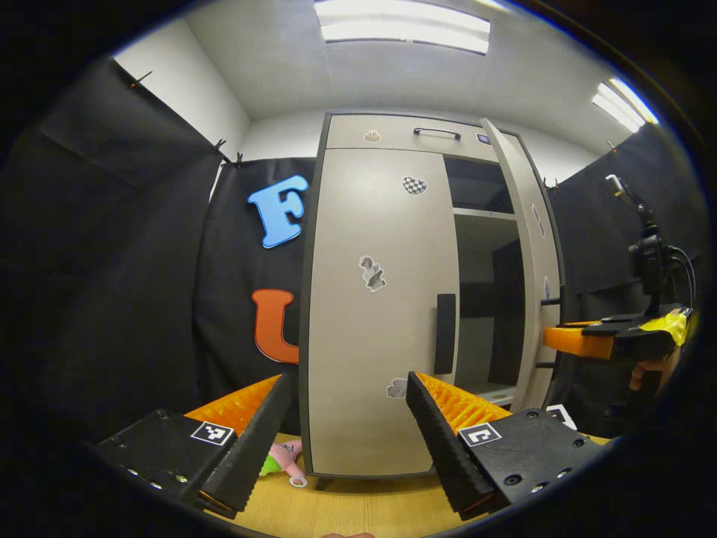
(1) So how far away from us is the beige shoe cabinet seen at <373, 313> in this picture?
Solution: 36.4 centimeters
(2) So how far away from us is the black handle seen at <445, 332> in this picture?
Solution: 32.6 centimeters
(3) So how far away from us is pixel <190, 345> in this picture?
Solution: 64.3 centimeters
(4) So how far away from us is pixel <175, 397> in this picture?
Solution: 49.6 centimeters
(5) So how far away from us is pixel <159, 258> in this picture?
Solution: 55.4 centimeters
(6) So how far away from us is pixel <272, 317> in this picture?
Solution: 77.8 centimeters
